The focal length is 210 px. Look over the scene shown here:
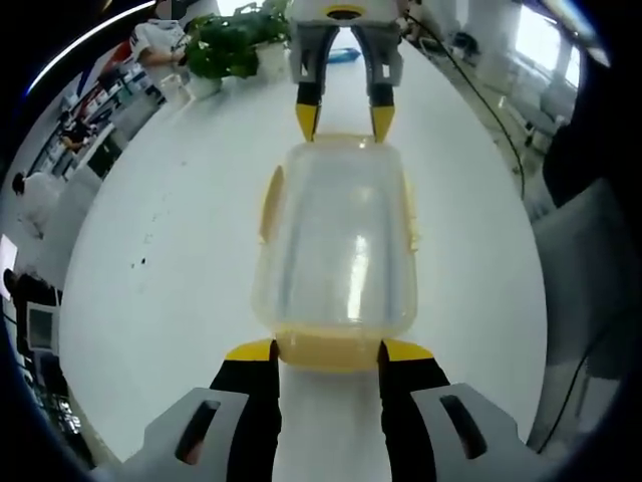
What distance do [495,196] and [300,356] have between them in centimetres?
31.2

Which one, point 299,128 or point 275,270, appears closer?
point 275,270

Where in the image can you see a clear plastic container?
[336,236]

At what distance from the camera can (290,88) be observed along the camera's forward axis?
16.23 inches

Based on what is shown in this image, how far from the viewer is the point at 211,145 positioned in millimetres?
342

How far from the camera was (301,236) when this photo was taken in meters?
0.22

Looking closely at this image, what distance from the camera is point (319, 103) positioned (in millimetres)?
168

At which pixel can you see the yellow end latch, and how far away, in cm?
[328,351], 10.6 cm

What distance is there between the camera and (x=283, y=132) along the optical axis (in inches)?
12.73

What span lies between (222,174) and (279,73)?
38.8 cm

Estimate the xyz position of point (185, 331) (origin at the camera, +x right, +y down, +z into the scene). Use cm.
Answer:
(-16.8, 10.7, 19.3)

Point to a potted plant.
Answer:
[227, 44]

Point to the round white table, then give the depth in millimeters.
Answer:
[162,251], 246 millimeters

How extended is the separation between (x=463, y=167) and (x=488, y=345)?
0.24 metres

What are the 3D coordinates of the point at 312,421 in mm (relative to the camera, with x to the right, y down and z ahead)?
(-14, 169, 146)

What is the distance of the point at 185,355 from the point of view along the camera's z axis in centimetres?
18.0

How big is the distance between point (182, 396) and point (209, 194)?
0.928ft

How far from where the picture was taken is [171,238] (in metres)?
0.25

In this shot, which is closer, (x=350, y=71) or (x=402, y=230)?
(x=402, y=230)

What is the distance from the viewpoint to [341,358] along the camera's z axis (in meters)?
0.10

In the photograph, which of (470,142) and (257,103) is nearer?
(470,142)
